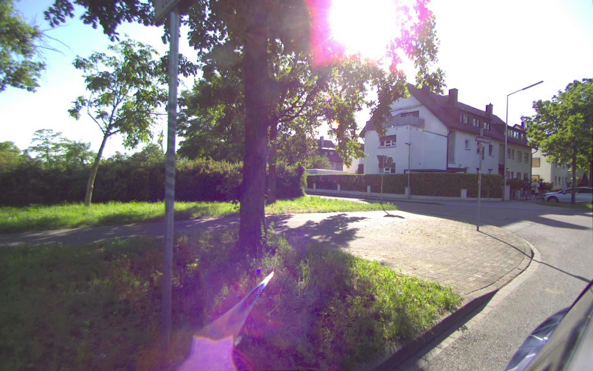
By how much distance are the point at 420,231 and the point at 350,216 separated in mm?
3065

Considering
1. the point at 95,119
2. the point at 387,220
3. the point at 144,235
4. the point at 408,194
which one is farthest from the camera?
the point at 408,194

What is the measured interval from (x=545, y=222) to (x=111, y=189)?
19100mm

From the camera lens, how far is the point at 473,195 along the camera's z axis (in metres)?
24.2

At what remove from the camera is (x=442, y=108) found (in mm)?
31138

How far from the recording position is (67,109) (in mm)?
10871

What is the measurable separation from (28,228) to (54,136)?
86.6 metres

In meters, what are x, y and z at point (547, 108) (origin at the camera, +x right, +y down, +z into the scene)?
(27.39, -7.61, 32.99)

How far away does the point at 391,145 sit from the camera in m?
31.4

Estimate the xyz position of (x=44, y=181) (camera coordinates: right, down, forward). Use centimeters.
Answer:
(-1156, -2, 1428)

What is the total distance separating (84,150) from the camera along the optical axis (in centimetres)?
3259

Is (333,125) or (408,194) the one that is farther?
(408,194)

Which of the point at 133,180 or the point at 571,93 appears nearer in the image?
the point at 133,180

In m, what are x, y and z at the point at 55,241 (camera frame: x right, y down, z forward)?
(-4.49, 1.09, 5.80)

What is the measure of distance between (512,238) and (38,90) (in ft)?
48.8

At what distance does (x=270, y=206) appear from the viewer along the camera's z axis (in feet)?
41.9

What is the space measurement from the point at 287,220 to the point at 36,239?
5911mm

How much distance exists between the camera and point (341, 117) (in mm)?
11937

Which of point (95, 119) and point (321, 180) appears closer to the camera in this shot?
point (95, 119)

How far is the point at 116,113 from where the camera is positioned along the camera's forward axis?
37.9 ft

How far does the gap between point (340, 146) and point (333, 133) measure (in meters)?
1.42

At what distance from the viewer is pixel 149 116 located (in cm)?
1234

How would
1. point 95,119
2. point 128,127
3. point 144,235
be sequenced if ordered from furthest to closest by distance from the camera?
point 128,127, point 95,119, point 144,235
